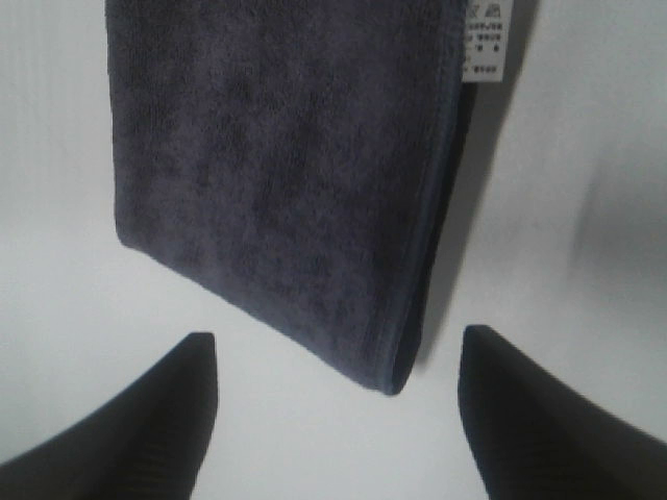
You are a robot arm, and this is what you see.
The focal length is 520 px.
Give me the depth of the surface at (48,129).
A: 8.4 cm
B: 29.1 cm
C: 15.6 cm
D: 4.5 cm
B
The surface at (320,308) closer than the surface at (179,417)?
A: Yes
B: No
B
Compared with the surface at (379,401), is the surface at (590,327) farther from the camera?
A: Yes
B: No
B
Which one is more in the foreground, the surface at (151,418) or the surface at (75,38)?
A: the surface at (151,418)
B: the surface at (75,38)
A
